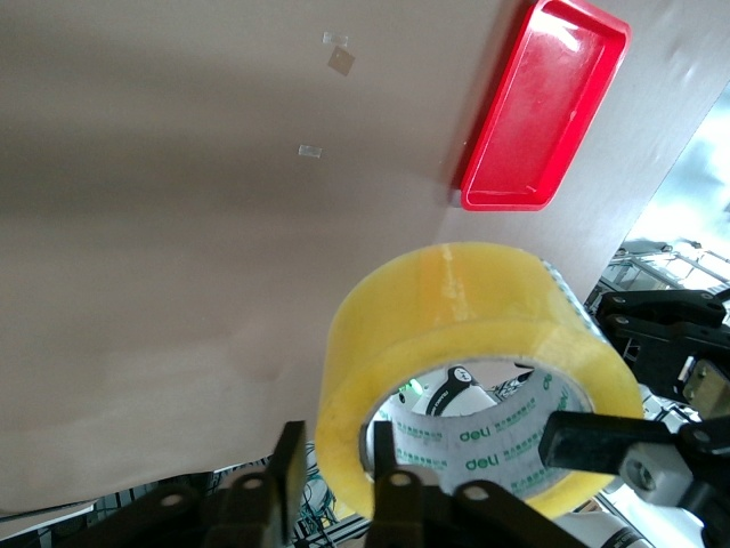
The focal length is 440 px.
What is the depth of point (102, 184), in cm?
45.7
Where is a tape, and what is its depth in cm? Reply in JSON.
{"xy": [464, 305], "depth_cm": 12.2}
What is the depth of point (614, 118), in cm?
91.0
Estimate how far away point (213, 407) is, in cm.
73.6
